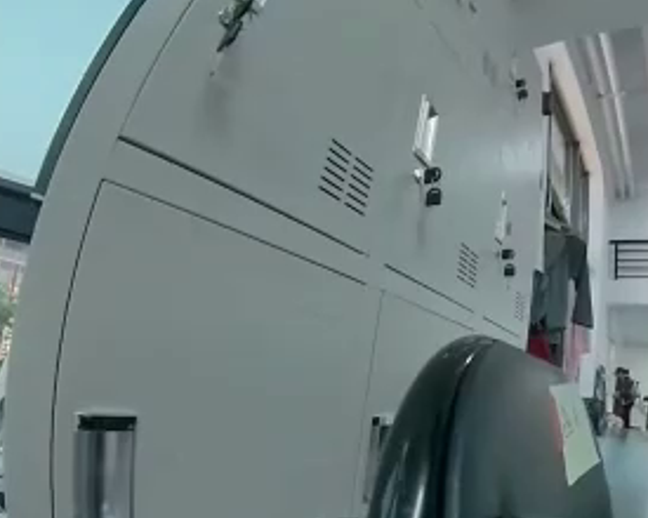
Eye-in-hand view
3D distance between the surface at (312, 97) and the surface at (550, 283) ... 59.2 inches
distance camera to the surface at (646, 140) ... 188.2 inches
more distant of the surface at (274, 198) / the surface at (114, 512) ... the surface at (274, 198)
